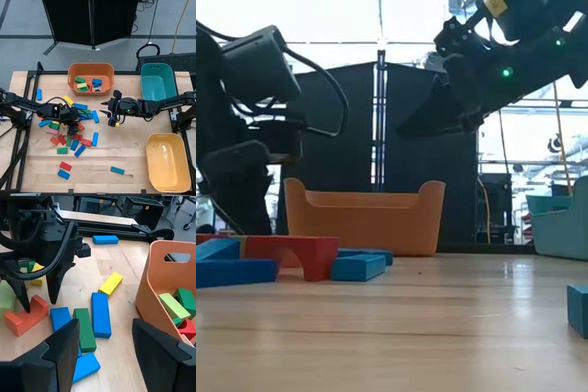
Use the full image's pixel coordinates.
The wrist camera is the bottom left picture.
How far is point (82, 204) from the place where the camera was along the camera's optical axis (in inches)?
76.06

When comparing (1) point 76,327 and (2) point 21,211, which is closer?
(1) point 76,327

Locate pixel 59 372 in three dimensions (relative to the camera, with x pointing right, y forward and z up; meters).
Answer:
(-0.014, 0.063, -0.028)

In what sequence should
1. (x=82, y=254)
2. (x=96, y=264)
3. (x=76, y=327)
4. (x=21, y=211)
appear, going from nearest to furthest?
(x=76, y=327), (x=21, y=211), (x=82, y=254), (x=96, y=264)

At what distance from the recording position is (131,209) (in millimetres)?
2032

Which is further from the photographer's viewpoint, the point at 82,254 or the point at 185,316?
the point at 185,316

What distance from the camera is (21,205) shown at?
20.6 centimetres

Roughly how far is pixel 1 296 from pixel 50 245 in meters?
0.126

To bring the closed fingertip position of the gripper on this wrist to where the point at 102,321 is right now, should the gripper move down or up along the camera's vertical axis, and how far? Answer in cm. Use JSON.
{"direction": "down", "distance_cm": 2.5}

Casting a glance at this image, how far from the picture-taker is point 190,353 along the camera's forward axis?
64 millimetres

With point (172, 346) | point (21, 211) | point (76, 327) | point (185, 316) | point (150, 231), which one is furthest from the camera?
point (150, 231)

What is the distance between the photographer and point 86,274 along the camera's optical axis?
1.273ft

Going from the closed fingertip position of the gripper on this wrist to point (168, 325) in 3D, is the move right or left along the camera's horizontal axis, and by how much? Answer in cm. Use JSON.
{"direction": "right", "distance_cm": 8.9}

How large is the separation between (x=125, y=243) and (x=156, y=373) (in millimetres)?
494

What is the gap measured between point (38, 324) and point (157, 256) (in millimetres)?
236

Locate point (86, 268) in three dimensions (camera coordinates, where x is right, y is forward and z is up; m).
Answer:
(-0.026, 0.401, 0.058)

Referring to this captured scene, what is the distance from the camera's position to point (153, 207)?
2.072 meters

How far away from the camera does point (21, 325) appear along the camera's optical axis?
0.789 feet

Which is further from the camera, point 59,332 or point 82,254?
point 82,254

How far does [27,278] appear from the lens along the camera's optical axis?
17.6 cm

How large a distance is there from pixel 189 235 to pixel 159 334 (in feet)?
10.623

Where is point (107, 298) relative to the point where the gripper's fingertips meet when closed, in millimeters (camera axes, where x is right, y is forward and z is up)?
(12, 218, 10)

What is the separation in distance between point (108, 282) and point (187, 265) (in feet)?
0.526

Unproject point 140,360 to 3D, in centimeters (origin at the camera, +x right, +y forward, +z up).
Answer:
(2.2, 9.3, -3.5)

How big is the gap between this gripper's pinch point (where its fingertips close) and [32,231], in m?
0.156

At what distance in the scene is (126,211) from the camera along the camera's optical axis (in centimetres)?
213.3

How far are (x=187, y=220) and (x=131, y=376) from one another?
12.567 ft
